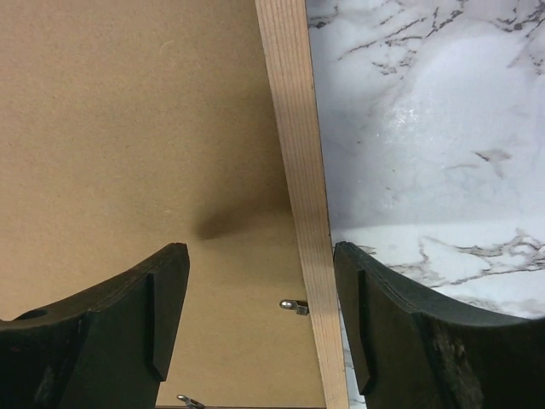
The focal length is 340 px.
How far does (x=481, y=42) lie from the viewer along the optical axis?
4.55 inches

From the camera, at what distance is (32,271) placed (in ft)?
0.645

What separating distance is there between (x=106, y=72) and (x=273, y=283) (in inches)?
4.91

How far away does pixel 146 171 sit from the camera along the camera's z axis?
0.502 feet

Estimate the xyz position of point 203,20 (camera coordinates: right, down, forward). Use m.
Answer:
(-0.026, -0.066, 0.118)

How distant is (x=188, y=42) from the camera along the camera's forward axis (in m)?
0.122

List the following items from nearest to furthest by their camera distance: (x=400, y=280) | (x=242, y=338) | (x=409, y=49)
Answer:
(x=400, y=280), (x=409, y=49), (x=242, y=338)

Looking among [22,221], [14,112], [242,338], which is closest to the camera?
[14,112]

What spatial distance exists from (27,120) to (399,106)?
0.521 feet

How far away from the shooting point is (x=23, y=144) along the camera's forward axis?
15.2 centimetres

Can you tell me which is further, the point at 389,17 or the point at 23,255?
the point at 23,255

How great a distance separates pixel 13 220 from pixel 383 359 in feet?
0.638

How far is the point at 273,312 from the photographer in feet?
0.626

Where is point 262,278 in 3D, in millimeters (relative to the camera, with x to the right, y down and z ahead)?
(-6, 38, 178)

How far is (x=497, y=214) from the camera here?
0.497 ft

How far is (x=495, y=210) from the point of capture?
0.150 metres

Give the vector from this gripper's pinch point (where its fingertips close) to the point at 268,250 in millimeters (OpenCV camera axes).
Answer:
(3, 3, 19)

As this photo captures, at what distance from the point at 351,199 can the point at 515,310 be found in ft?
0.388

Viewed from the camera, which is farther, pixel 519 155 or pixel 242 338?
pixel 242 338

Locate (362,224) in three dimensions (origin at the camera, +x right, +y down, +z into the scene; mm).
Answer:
(42, 9, 162)

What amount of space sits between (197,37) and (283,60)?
3.3 centimetres

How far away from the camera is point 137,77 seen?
0.429 feet

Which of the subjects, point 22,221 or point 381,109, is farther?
point 22,221

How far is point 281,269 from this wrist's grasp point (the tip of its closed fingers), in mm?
29

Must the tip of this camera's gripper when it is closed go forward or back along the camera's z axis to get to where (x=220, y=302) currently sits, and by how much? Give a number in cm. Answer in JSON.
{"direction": "forward", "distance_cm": 4.3}

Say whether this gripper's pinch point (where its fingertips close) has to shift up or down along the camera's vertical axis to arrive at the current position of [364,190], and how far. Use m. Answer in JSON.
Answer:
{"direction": "up", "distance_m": 0.027}

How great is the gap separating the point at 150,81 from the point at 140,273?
76mm
